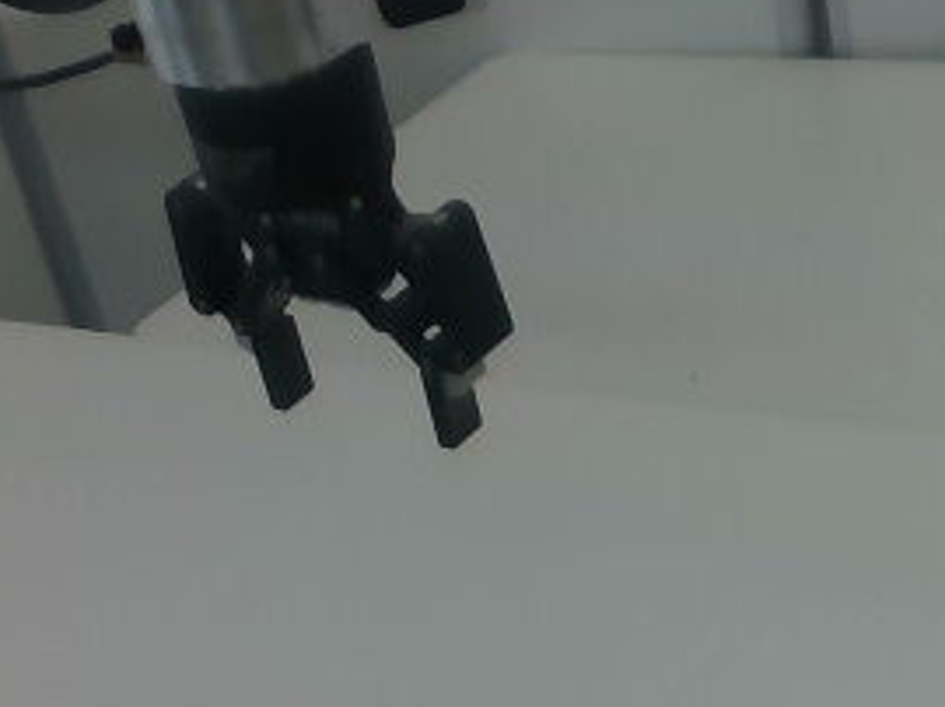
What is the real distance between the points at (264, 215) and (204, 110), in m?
0.045
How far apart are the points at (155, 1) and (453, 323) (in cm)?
15.9
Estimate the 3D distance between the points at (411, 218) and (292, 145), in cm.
5.5
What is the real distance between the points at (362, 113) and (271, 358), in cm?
14.1
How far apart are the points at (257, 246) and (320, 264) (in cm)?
3.2
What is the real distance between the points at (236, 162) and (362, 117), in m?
0.050
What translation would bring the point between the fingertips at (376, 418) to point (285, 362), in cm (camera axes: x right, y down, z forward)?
-4.0, -2.4, 1.2
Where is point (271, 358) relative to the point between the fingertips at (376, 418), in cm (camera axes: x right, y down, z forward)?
-4.5, -2.5, 0.4
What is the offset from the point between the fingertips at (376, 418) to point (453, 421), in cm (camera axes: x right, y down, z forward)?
3.5, 0.3, -3.7
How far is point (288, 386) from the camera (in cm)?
90.6
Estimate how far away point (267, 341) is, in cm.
89.0
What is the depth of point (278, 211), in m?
0.794
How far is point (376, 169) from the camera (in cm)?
80.3
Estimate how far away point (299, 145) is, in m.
0.780
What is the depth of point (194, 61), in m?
0.757
